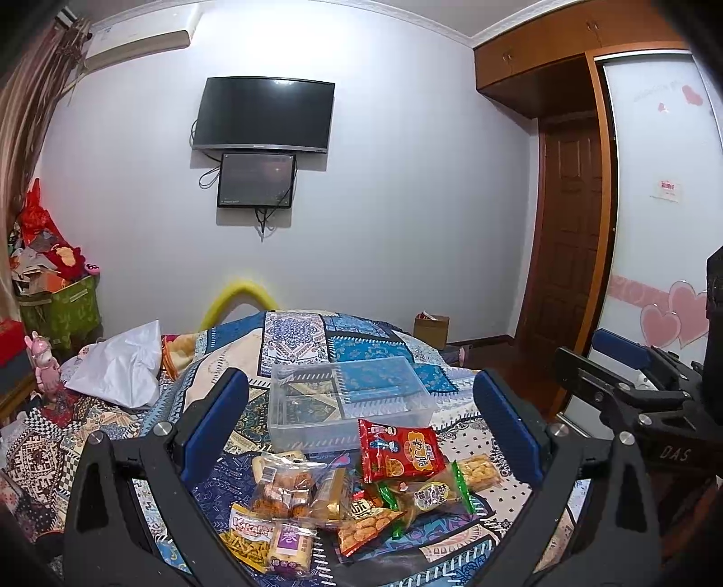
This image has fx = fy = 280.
d(the cardboard box at column 430, row 330, the red packet at column 396, row 449) (metres): 1.30
the cardboard box at column 430, row 330-the TV at column 265, row 115 closer to camera: TV
farther from lens, the surface at column 471, row 87 or the surface at column 134, row 306: surface at column 471, row 87
closer to camera (the green-edged packet at column 429, row 494 vs the wooden door at column 569, row 225): green-edged packet
the red packet at column 396, row 449 z distance from camera (metres): 0.32
the patterned bed cover at column 469, row 447 camera range (metres): 0.37
the surface at column 275, row 188 depth beyond the surface at column 279, row 514 (metres): 1.08
the surface at column 276, row 392 camera distance (metres): 0.44
